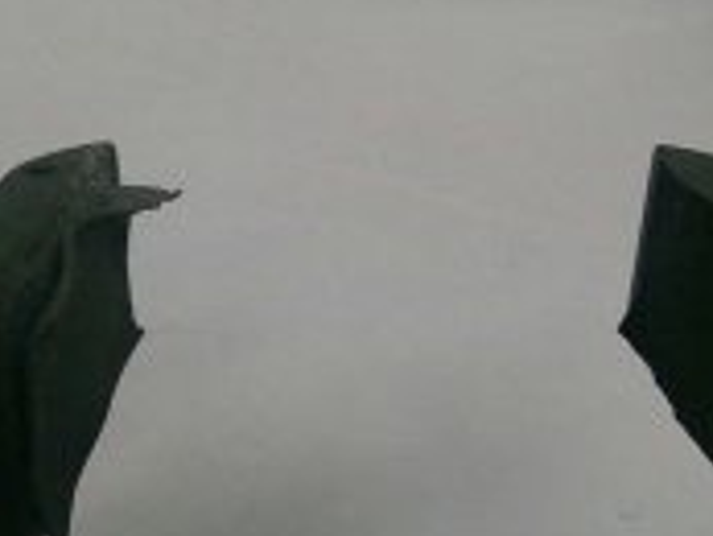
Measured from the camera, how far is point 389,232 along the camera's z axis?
186mm

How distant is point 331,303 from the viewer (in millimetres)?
172

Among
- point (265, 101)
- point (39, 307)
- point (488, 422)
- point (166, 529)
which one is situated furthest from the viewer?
point (265, 101)

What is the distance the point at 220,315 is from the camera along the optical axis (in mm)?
167

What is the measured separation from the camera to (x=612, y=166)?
21.0 cm

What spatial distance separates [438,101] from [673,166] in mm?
118

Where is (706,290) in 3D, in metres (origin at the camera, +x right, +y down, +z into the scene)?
(0.038, 0.002, 0.097)

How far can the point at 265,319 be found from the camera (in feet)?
0.55

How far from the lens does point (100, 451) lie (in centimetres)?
14.6

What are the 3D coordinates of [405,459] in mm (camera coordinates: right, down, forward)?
(8, 33, 153)

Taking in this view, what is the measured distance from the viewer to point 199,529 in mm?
139

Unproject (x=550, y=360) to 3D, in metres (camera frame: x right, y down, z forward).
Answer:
(0.036, 0.018, 0.170)

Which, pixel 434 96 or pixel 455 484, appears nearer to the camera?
pixel 455 484

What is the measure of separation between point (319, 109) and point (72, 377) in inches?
5.22

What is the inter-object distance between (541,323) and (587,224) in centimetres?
3.2

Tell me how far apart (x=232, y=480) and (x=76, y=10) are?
13.4 centimetres

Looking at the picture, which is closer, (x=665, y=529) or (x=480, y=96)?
(x=665, y=529)

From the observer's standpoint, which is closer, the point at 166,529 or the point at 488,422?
the point at 166,529

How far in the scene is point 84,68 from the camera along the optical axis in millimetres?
207

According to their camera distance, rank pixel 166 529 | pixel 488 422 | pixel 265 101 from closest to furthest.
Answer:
1. pixel 166 529
2. pixel 488 422
3. pixel 265 101

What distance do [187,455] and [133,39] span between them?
114 mm

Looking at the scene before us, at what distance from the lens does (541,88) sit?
0.23m
